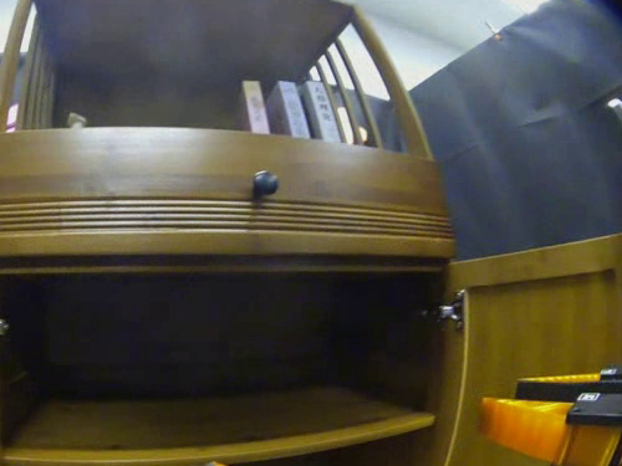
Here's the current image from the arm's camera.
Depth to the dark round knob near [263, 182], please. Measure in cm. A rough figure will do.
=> 36
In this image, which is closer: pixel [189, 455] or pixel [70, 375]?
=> pixel [189, 455]
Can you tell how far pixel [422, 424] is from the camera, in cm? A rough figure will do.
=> 41
